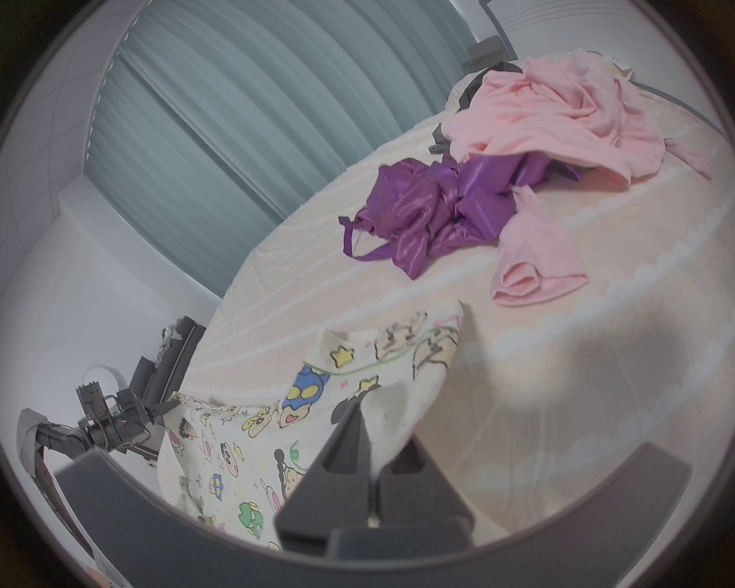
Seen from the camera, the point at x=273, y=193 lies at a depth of 125.7cm.
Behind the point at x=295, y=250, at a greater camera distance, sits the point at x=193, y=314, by 129.8cm.
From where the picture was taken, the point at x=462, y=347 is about 12.9cm away.
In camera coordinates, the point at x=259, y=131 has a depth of 93.4cm.
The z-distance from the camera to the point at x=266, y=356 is 28.5cm.
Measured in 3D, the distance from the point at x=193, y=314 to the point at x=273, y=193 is 173.9cm.
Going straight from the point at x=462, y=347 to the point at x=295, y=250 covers 50.6cm.
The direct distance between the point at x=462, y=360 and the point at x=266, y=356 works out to 28.1cm.
